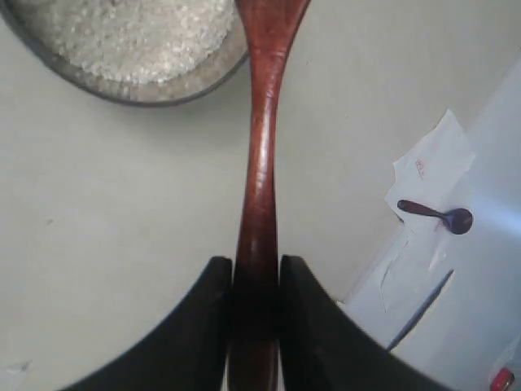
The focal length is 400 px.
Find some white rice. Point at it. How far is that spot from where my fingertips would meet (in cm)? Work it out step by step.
Where the fingertips would meet: pixel (257, 285), depth ~ 12.0 cm
White rice: pixel (136, 41), depth ~ 21.3 cm
Forward = object depth - fingertip depth = 21.3 - 12.0 = 9.3 cm
Right of the fingertips ~ -6.4 cm
Down from the fingertips ~ -10.5 cm
Straight-line distance = sqrt(forward**2 + right**2 + down**2) = sqrt(9.3**2 + (-6.4)**2 + (-10.5)**2) = 15.4 cm
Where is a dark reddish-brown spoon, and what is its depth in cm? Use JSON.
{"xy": [270, 20], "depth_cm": 10.9}
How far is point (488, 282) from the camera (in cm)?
80.1
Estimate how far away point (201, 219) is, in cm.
33.5
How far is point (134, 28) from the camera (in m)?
0.212
